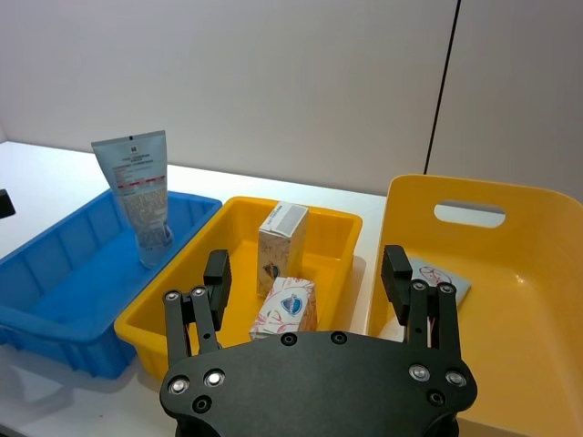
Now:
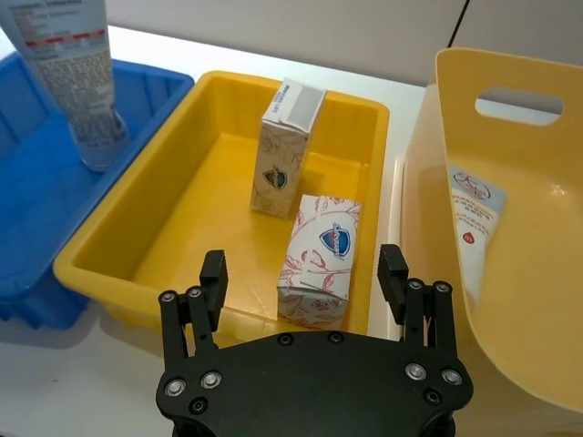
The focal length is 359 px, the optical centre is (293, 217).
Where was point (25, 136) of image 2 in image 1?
[104, 243]
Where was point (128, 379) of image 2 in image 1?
[152, 418]
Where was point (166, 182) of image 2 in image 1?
[195, 274]
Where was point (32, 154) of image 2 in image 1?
[107, 256]
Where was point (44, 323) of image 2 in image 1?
[99, 373]
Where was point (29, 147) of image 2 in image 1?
[106, 251]
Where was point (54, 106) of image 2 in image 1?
[126, 223]
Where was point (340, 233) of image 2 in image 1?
[295, 300]
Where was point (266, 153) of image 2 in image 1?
[263, 252]
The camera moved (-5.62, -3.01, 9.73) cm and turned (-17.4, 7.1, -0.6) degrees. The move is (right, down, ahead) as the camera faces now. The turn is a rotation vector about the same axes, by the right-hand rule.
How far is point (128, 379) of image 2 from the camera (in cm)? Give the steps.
Match in image 1: (152, 418)
Lens distortion: small
With the camera's turn undone = (152, 418) rotated by (17.4, -7.1, 0.6) degrees = (116, 297)
Shift in y = 297 − 379 = -82 px
Pixels from centre = 297 − 217 = 80 px
Depth = (focal length × move down − pixels from centre × move ahead) / shift = (359 × (-3.01) − 80 × 9.73) / (-82) = (-1080.59 − 778.4) / (-82) = -1858.99 / (-82) = 22.7 cm
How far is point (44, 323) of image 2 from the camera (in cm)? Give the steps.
Match in image 1: (99, 373)
Lens distortion: small
With the camera's turn undone = (99, 373) rotated by (17.4, -7.1, 0.6) degrees = (55, 260)
Shift in y = 260 − 323 = -63 px
Pixels from centre = 260 − 217 = 43 px
Depth = (focal length × move down − pixels from centre × move ahead) / shift = (359 × (-3.01) − 43 × 9.73) / (-63) = (-1080.59 − 418.39) / (-63) = -1498.98 / (-63) = 23.8 cm
